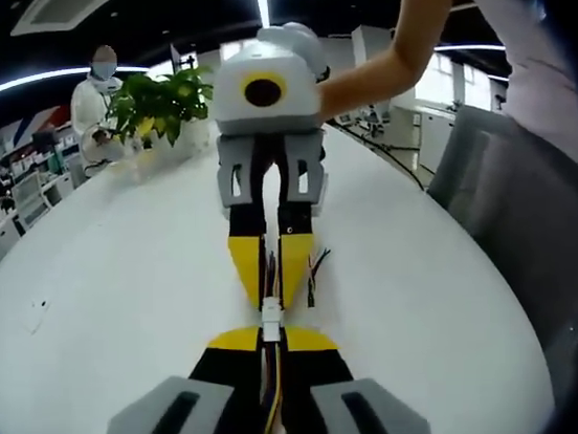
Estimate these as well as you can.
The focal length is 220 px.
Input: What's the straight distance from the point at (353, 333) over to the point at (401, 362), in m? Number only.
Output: 0.044
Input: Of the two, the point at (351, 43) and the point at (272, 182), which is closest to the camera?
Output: point at (272, 182)
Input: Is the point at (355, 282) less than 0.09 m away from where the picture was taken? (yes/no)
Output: No
